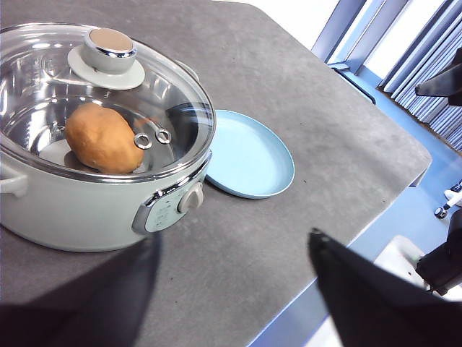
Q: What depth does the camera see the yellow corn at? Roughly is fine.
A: I don't see the yellow corn anywhere in the frame.
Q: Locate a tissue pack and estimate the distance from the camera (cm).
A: I can't see the tissue pack here.
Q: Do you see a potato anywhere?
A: yes
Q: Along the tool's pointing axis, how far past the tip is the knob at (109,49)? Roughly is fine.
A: roughly 20 cm
